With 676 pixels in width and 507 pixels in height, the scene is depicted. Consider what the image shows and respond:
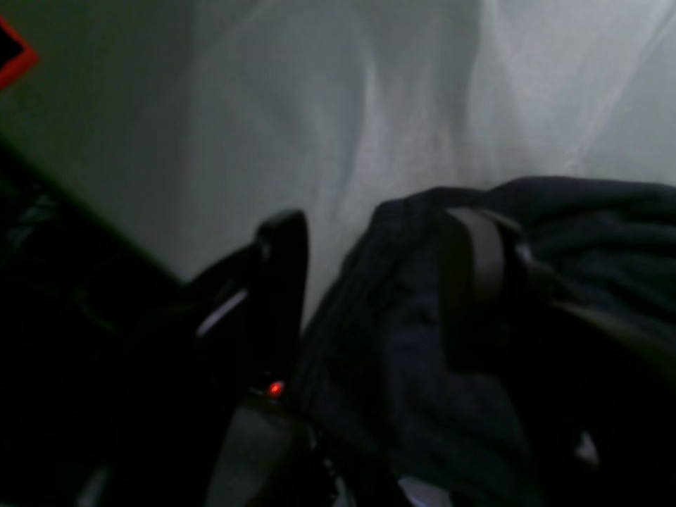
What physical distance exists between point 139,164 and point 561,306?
0.234 meters

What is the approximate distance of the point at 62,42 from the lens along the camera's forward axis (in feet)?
0.756

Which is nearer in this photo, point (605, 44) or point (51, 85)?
point (51, 85)

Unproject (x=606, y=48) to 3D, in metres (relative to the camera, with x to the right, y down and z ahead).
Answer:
(0.225, -0.172, 0.297)

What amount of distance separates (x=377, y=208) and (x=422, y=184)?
0.037 metres

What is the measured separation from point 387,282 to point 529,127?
0.164 meters

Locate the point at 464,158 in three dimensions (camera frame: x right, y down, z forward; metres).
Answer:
(0.091, -0.068, 0.267)

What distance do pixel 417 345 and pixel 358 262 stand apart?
6.5cm

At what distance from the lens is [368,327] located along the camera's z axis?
9.48 inches

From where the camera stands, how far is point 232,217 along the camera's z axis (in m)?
0.238

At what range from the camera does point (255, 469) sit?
0.917 meters

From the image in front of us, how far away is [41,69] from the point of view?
22.7 centimetres

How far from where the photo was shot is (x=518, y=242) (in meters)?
0.080

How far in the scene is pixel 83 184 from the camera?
22.7 centimetres

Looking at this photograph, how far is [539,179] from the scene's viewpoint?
26.9cm

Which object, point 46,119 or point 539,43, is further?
point 539,43

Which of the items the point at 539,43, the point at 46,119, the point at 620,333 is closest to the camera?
the point at 620,333

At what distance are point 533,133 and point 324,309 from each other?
20.5cm

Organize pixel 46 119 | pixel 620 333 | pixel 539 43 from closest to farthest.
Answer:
pixel 620 333, pixel 46 119, pixel 539 43

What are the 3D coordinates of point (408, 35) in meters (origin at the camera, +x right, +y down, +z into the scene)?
(0.050, -0.154, 0.267)

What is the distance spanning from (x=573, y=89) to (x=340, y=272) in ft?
0.784

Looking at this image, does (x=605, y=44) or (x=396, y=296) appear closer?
(x=396, y=296)

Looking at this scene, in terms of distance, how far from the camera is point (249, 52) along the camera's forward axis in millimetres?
248
